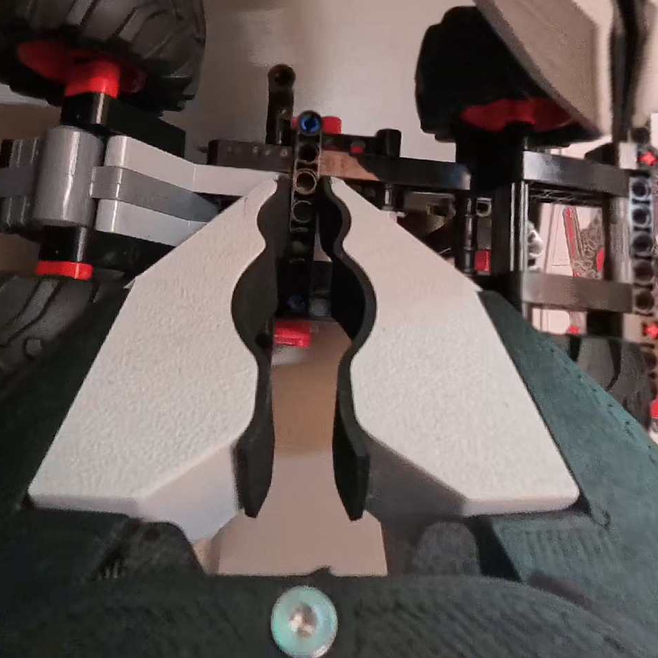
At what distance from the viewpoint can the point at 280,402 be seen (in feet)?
0.749

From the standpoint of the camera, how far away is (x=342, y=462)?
82mm

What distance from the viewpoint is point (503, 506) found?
69mm

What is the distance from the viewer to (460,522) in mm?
68

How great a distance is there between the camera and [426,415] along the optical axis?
0.077 meters

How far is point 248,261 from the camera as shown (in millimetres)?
99

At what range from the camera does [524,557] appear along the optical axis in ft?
0.211

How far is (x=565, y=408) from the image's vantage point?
0.079 m

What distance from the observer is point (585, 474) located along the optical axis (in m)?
0.072
